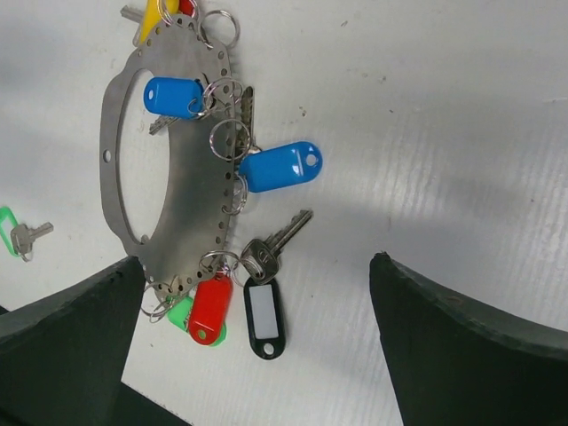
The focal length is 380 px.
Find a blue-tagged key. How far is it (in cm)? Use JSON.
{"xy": [285, 166], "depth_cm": 20.6}
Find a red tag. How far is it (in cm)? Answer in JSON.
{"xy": [215, 288], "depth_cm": 23.5}
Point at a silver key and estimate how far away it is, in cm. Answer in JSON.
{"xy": [262, 252], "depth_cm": 22.1}
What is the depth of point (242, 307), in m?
0.23
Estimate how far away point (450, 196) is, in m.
0.18
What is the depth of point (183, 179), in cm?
24.1
